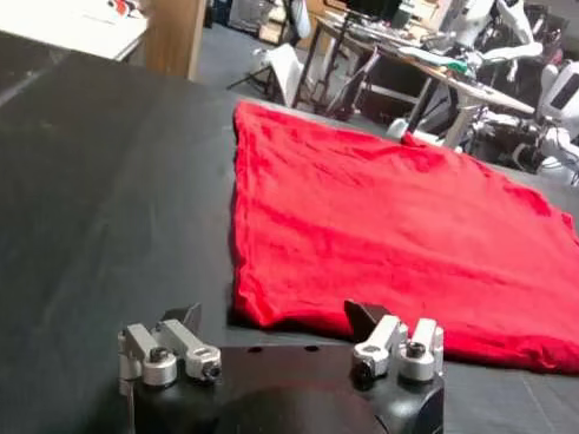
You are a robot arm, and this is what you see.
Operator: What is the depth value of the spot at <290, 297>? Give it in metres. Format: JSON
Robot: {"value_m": 0.276}
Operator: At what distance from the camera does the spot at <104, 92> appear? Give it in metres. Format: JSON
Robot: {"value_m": 0.479}
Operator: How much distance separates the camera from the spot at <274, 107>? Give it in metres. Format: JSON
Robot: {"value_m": 0.659}
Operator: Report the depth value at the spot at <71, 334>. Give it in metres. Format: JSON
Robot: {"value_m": 0.203}
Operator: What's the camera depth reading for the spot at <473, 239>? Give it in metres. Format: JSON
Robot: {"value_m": 0.455}
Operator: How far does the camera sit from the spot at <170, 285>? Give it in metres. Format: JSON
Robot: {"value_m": 0.257}
